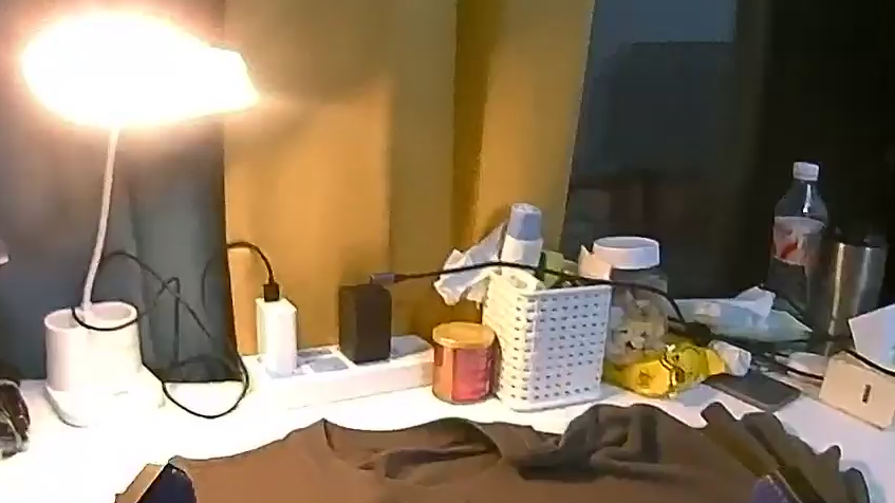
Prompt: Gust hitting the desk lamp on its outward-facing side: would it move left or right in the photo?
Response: right

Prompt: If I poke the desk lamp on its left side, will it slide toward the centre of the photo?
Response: yes

